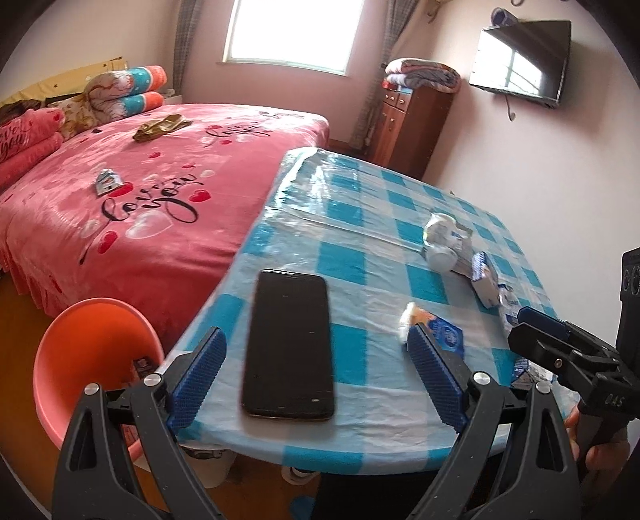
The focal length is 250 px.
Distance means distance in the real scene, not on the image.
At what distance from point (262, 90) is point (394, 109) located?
152.4cm

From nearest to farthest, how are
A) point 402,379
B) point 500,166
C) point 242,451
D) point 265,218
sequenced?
1. point 242,451
2. point 402,379
3. point 265,218
4. point 500,166

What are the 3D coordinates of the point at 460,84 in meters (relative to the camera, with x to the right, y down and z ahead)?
(0.976, -1.200, 1.118)

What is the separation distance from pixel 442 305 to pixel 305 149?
45.2 cm

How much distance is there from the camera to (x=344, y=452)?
132 mm

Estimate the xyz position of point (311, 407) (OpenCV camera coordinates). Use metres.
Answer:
(-0.004, 0.100, 0.147)

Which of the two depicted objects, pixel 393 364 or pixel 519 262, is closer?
pixel 393 364

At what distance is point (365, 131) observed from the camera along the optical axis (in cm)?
238.4

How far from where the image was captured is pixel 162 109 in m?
1.362

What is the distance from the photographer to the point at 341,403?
6.34 inches

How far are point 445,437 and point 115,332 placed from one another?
1.419 ft

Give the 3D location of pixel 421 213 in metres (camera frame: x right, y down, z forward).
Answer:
(0.197, -0.091, 0.429)

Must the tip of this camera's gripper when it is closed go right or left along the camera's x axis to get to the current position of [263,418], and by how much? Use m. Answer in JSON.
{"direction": "left", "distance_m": 0.036}

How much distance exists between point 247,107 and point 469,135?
1509 millimetres

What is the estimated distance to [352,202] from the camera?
389 millimetres

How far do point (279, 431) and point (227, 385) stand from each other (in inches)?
1.91

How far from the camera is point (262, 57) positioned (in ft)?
6.617

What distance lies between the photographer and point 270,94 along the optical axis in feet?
7.347

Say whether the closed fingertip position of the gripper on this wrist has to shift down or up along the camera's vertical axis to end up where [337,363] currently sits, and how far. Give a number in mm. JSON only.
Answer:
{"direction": "down", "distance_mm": 47}

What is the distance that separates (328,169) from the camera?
1.528ft

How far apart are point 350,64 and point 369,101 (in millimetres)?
483

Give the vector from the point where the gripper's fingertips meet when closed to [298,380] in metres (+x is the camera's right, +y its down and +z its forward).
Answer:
(-0.013, 0.051, 0.030)

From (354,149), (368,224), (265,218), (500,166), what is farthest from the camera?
(354,149)

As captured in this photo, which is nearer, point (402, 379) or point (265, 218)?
point (402, 379)

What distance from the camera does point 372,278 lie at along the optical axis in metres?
0.269

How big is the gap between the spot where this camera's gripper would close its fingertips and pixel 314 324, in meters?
0.072

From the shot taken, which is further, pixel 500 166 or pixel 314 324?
pixel 500 166
